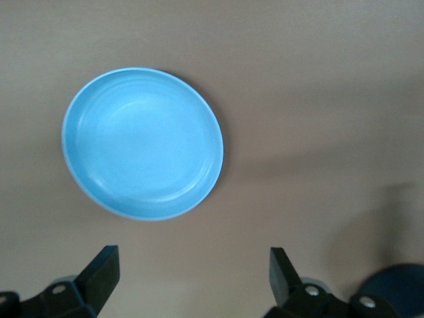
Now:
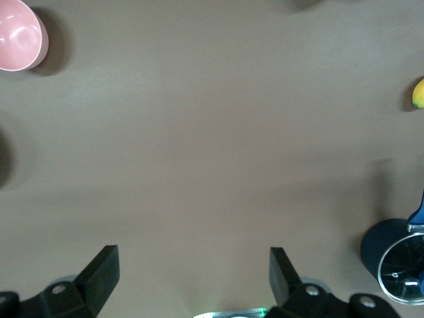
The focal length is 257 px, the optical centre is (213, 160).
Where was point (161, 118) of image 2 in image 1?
[30, 129]
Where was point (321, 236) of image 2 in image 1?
hidden
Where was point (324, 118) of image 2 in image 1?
[304, 124]
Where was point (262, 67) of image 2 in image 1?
[192, 35]
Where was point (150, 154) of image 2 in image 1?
[26, 186]
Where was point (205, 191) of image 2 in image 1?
[120, 236]
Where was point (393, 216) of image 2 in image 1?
[404, 262]
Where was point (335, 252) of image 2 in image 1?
hidden
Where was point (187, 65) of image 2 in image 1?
[56, 33]
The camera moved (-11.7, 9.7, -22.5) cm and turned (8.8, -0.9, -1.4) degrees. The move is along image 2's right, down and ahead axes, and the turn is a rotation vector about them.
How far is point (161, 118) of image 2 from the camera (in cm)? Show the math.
Same point in image 1: (30, 129)
Lens distortion: small
Without the rotation = (30, 129) rotated by (-8.8, 0.9, 1.4) degrees = (38, 164)
Parallax in x = 38 - 161 = -123 px
Pixels from centre = 38 - 213 = -175 px
Depth = (focal length * move right - pixels from centre * move ahead) / parallax = (257 * (-11.7) - (-175) * (-22.5)) / (-123) = (-3006.9 - 3937.5) / (-123) = -6944.4 / (-123) = 56.5 cm
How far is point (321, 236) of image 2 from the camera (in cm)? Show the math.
Same point in image 1: hidden, so can't triangulate
Depth ≈ 60.6 cm
